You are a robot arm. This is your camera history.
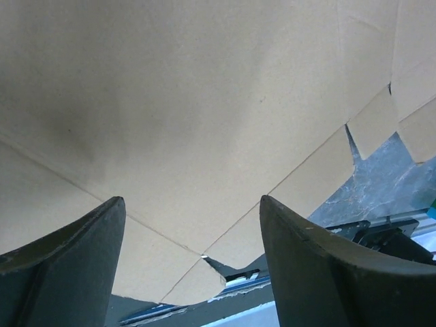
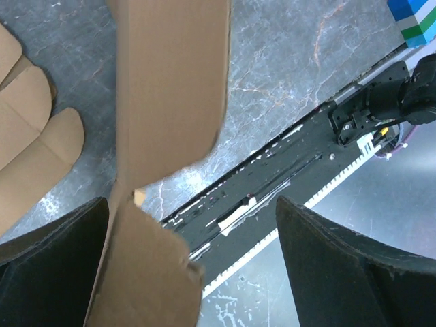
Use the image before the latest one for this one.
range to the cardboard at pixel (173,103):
17.3 cm
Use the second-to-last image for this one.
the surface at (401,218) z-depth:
52.5 cm
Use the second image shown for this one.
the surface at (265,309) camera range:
46.9 cm
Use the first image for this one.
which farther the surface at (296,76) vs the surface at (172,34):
the surface at (296,76)
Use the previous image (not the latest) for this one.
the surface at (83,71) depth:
13.7 cm
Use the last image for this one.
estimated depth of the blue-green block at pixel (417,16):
53.1 cm
